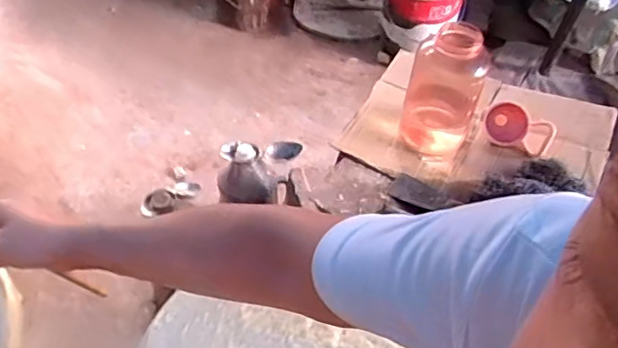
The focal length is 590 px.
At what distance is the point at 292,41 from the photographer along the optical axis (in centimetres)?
235.6

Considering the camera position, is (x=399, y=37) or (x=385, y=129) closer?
(x=385, y=129)

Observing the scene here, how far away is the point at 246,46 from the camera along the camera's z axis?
2345 millimetres

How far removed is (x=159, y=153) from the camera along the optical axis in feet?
6.381

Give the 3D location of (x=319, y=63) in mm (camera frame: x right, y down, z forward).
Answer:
(41, -429, 2284)

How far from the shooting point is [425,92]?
0.947 metres

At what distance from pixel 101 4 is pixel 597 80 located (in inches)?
80.88

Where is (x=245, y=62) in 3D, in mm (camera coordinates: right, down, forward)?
(-245, -430, 2254)

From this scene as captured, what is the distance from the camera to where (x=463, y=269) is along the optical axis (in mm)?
306

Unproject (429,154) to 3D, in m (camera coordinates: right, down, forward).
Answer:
(0.194, -0.031, 0.947)

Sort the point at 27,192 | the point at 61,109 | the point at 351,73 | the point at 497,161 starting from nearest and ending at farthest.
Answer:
the point at 497,161, the point at 27,192, the point at 61,109, the point at 351,73

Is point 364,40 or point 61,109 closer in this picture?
point 61,109

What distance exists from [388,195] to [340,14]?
1714 mm

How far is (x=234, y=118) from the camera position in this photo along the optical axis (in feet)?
6.695

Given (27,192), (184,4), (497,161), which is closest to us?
(497,161)

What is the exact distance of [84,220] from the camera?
1.800 meters

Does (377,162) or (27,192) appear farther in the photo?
(27,192)

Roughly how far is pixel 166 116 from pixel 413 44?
923 millimetres

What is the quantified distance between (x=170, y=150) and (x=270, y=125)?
13.94 inches

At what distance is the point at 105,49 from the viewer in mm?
2374

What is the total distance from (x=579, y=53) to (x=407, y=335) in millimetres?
2167

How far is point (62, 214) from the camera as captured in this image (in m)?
1.779

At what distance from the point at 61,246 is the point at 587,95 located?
2.124 metres
